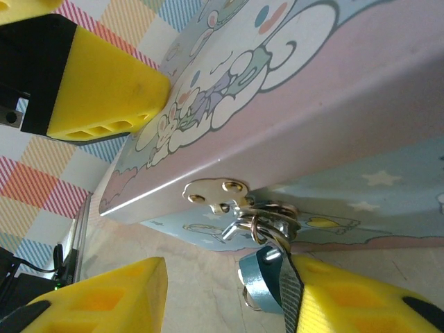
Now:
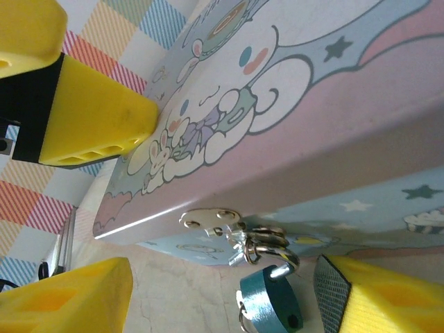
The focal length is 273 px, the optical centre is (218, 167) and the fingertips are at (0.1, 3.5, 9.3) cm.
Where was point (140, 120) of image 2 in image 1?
[150, 94]
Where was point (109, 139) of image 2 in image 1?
[118, 113]
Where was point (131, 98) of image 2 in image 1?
[142, 71]
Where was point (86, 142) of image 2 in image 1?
[95, 116]
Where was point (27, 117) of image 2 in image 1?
[36, 87]
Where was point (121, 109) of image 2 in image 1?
[132, 82]
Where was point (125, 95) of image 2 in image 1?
[136, 68]
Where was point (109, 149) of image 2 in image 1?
[118, 125]
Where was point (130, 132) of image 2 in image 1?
[139, 107]
